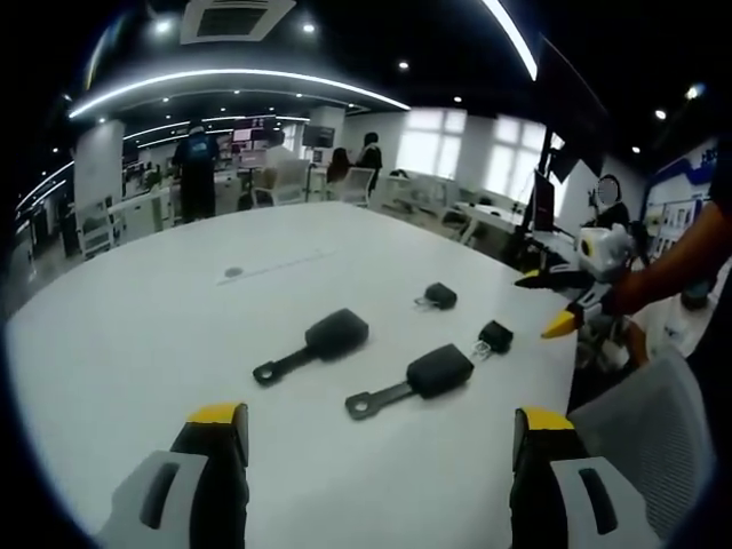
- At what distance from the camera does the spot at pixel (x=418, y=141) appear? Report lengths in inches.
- Roughly 165.1 in from the viewpoint.
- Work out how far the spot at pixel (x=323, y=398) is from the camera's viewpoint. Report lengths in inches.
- It's about 9.5 in away.
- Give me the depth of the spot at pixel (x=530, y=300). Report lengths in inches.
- Close to 20.1 in.
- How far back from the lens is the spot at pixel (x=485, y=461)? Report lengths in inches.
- Roughly 7.4 in.
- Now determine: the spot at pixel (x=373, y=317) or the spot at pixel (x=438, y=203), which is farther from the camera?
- That's the spot at pixel (x=438, y=203).
